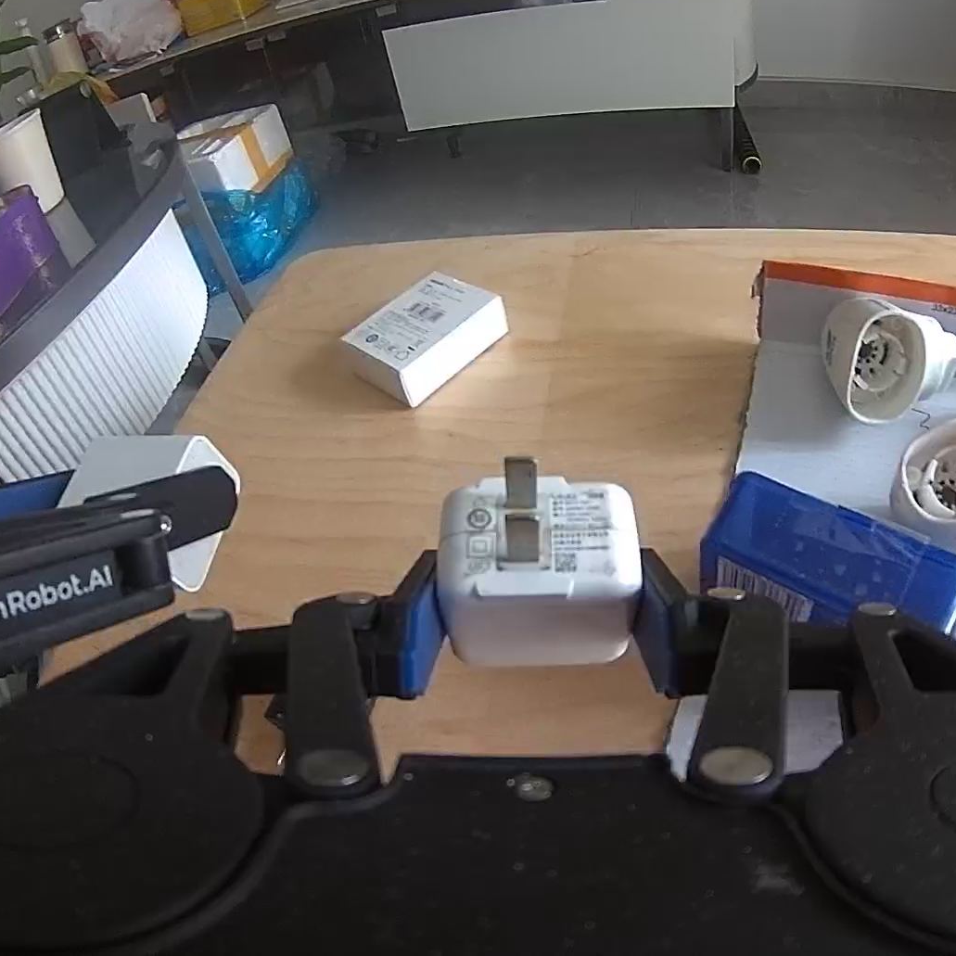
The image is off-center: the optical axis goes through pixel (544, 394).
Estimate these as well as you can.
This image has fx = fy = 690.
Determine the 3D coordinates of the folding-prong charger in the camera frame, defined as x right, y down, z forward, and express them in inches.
(0.0, 1.1, 4.5)
